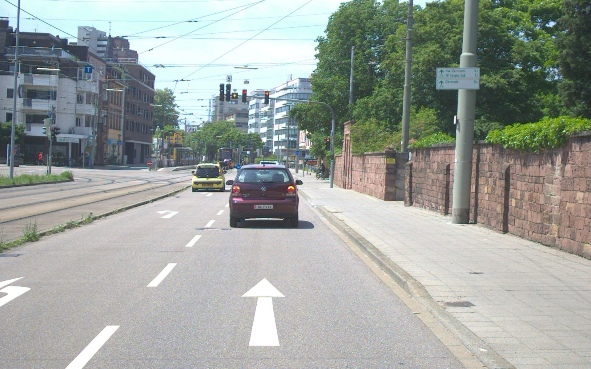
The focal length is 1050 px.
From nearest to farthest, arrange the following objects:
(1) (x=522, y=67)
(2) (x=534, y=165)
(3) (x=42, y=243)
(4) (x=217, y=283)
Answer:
(4) (x=217, y=283), (3) (x=42, y=243), (2) (x=534, y=165), (1) (x=522, y=67)

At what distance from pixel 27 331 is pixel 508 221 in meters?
14.1

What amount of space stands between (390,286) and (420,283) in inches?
22.1

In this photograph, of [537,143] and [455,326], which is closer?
[455,326]

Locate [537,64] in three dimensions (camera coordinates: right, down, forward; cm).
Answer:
(1497, -708, 6468)

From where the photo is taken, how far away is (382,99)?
66.9 m

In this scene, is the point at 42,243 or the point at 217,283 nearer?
the point at 217,283

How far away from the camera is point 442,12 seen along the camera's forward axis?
2572 inches

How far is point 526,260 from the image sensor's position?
15403 mm

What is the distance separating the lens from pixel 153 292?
12.0 m

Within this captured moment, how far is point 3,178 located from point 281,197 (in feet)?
75.9

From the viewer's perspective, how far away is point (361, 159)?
58.0 m

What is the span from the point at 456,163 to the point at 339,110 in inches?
1819

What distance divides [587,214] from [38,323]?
32.0 feet

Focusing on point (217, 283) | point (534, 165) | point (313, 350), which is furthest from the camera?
point (534, 165)

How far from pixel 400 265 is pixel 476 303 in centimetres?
331

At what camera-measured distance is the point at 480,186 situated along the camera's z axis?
24.7 metres

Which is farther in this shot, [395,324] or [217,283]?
[217,283]

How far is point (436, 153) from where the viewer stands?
33.2 meters

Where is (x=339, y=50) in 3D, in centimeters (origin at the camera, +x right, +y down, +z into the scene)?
(342, -965, 7893)

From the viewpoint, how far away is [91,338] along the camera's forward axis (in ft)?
29.7

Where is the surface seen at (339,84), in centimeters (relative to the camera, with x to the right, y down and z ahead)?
(325, -685, 7521)

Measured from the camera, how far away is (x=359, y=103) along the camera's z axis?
242 feet
